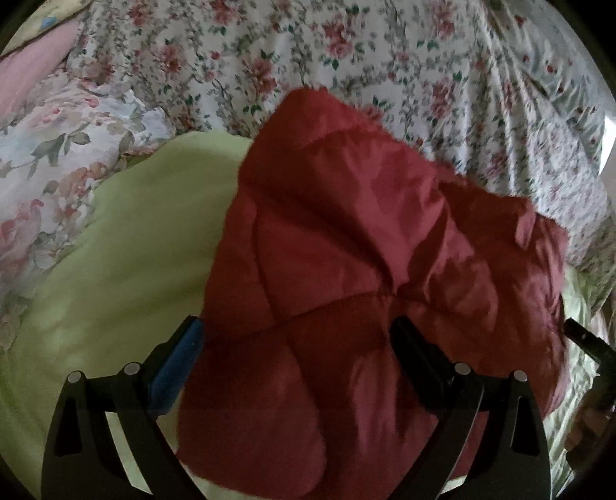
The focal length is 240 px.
range to the spot at (194, 152): 26 cm
depth at the spot at (154, 390): 6 cm
measured depth of the spot at (158, 103): 26 cm
the spot at (158, 204) depth (from camera): 23 cm
the spot at (189, 323) camera distance: 10 cm
d(the spot at (158, 103), the spot at (189, 323)): 34 cm
camera range to the spot at (408, 79): 20 cm
distance from camera to the spot at (163, 358): 7 cm
